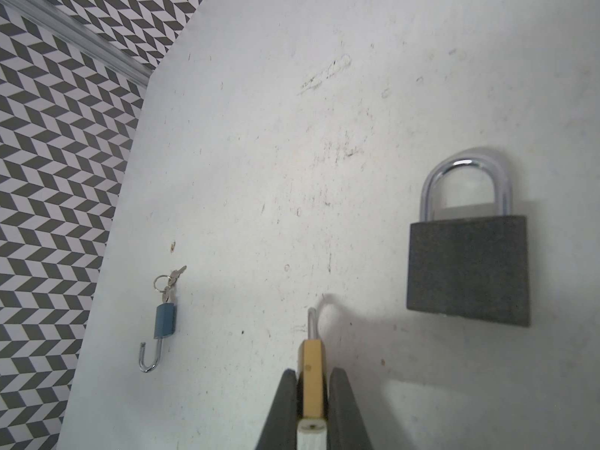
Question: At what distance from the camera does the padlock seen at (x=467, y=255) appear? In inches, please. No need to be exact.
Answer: about 3 inches

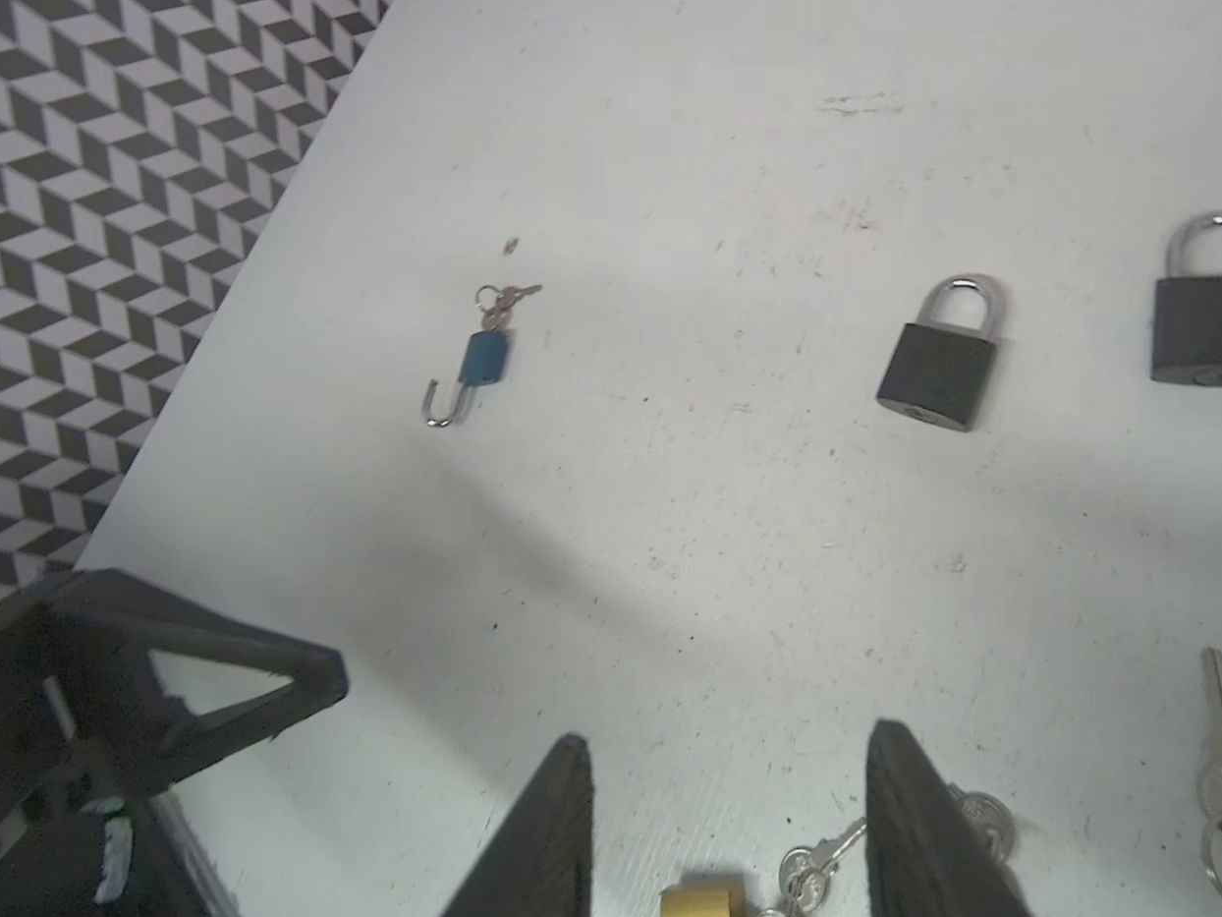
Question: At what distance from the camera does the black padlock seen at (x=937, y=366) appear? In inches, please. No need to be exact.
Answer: about 9 inches

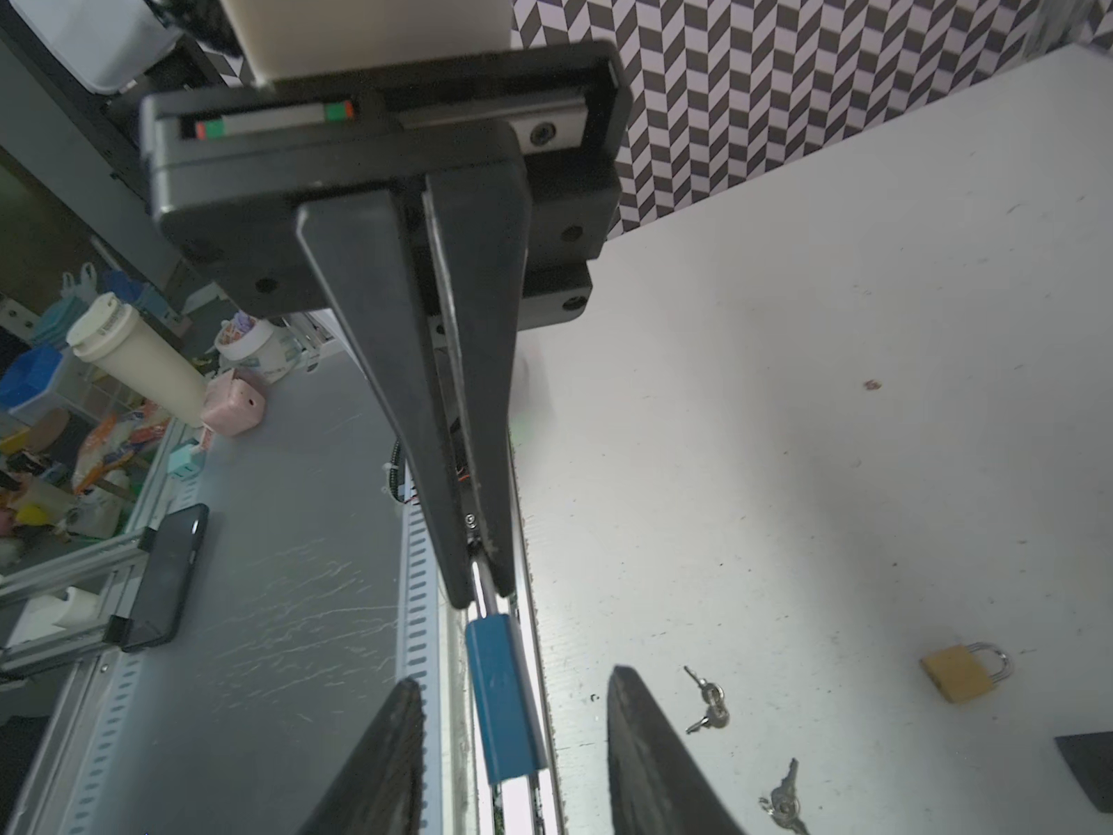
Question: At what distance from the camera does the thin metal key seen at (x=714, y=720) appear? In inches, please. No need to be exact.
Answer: about 13 inches

